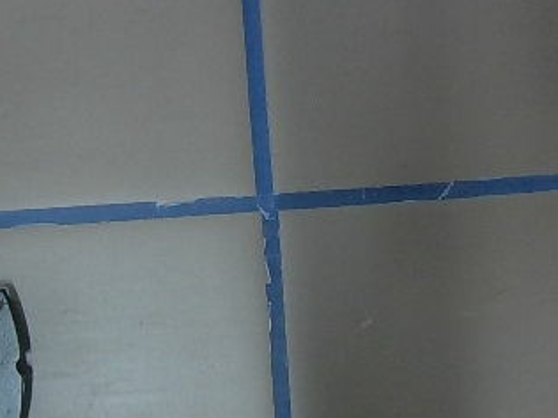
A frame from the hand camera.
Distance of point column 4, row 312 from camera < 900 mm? Yes.
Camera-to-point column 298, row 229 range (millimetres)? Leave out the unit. 475
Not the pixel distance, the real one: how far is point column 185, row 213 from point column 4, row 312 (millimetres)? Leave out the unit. 116
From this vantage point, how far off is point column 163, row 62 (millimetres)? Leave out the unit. 473
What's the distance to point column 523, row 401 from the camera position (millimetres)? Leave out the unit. 477
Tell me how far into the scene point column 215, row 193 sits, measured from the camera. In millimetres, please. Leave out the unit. 474
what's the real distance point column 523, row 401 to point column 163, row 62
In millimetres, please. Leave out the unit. 287
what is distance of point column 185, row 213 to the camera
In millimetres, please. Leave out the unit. 474
